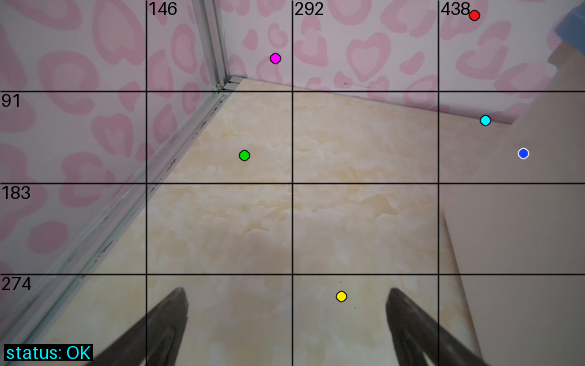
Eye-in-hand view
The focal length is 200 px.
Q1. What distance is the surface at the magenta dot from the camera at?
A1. 40.9 cm

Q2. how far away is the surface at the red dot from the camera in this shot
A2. 29.7 cm

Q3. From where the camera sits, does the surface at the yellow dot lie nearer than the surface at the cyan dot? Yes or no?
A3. Yes

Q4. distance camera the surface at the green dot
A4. 28.6 cm

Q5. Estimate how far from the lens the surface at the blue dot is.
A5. 14.9 cm

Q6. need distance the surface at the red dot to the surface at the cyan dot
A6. 17.6 cm

